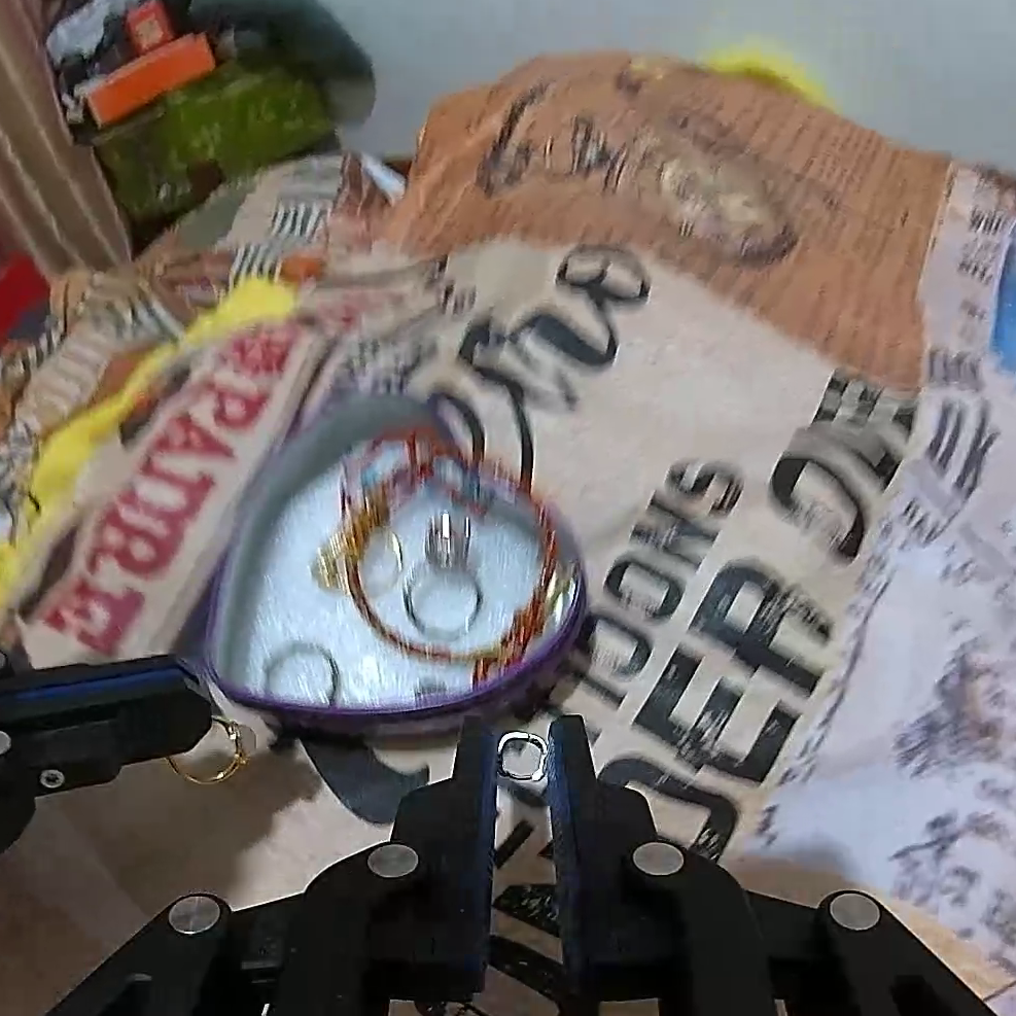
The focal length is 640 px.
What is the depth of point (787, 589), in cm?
17.6
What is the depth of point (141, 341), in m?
0.654
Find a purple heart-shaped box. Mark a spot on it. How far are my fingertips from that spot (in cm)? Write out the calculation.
Where the fingertips would meet: at (514, 756), depth ~ 12.9 cm
Purple heart-shaped box: at (242, 641), depth ~ 16.8 cm
Ahead = object depth - fingertip depth = 16.8 - 12.9 = 3.9 cm
Right of the fingertips ~ -7.6 cm
Down from the fingertips ~ -1.9 cm
Straight-line distance = sqrt(ahead**2 + right**2 + down**2) = sqrt(3.9**2 + (-7.6)**2 + (-1.9)**2) = 8.8 cm
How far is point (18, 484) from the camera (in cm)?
53.5
